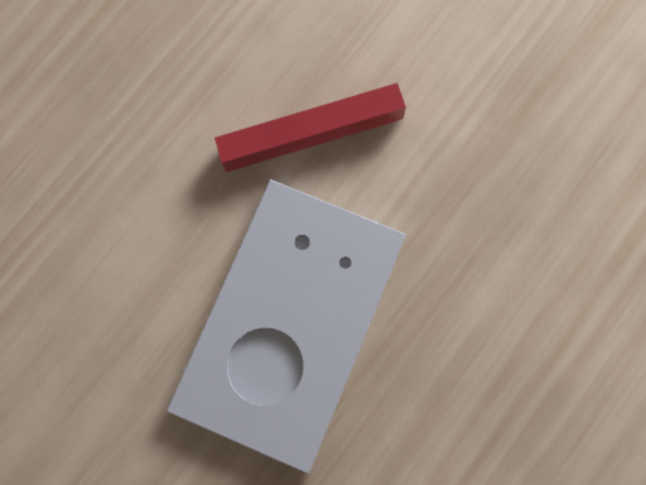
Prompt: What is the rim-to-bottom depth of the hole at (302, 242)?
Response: 0.3 cm

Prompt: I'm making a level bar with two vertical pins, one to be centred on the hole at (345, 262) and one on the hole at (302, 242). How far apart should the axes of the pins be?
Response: 2.0 cm

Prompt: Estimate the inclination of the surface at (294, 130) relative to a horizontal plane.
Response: 0°

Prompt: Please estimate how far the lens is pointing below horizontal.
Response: 79°

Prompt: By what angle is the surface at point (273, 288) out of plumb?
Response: 90°

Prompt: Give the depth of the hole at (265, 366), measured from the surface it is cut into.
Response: 0.4 cm

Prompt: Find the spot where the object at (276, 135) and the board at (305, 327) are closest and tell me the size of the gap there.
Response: 1.1 cm

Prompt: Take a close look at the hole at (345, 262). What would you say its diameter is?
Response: 0.5 cm

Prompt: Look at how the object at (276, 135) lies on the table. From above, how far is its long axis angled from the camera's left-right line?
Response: 17°

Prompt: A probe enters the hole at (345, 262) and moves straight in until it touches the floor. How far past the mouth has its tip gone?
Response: 0.3 cm

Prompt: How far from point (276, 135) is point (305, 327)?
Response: 8.3 cm

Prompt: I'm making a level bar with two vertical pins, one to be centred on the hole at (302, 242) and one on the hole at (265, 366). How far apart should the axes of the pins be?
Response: 5.4 cm

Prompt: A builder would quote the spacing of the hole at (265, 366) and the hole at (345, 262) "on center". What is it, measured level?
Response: 5.5 cm

